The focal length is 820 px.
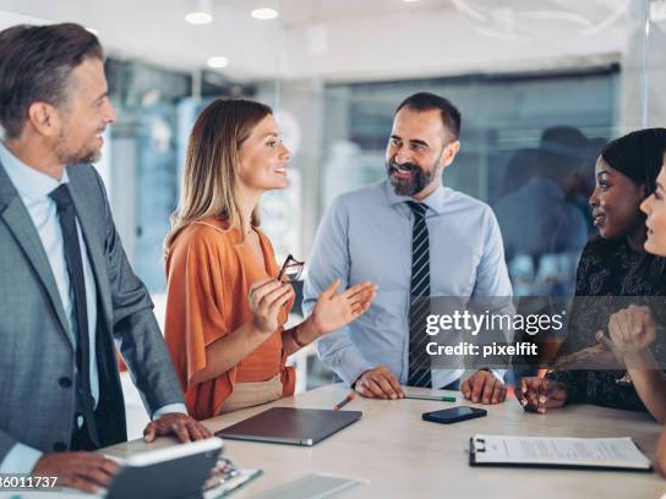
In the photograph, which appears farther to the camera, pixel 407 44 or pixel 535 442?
pixel 407 44

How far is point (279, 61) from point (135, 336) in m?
4.12

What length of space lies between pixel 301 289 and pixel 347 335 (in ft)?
2.86

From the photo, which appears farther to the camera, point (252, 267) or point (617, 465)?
point (252, 267)

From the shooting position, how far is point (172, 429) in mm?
1934

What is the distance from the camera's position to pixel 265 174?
8.47ft

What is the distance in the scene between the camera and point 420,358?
9.85 ft

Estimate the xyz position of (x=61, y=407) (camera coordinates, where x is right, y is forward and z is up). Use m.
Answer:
(-0.60, 1.81, -0.35)

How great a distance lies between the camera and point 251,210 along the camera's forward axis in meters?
2.62

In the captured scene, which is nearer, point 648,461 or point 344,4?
point 648,461

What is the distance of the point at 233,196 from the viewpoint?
2.50 m

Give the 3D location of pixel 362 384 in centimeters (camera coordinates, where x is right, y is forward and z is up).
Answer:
(9, 255, -42)

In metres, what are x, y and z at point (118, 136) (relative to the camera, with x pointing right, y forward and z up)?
(-1.52, 5.79, 0.80)

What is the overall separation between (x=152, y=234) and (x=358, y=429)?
161 inches

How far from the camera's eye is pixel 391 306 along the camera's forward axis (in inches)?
118

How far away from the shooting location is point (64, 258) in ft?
6.19

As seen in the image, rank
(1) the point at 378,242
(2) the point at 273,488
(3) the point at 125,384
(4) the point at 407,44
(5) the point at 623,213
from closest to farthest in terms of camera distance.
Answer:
(2) the point at 273,488, (5) the point at 623,213, (1) the point at 378,242, (3) the point at 125,384, (4) the point at 407,44

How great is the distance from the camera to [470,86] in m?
5.30

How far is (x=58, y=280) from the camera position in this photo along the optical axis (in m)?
1.87

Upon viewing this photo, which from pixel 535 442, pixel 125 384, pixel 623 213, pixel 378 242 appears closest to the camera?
pixel 535 442

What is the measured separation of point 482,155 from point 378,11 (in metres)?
1.24

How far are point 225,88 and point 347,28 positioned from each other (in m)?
1.14

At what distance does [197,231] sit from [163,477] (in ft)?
3.60
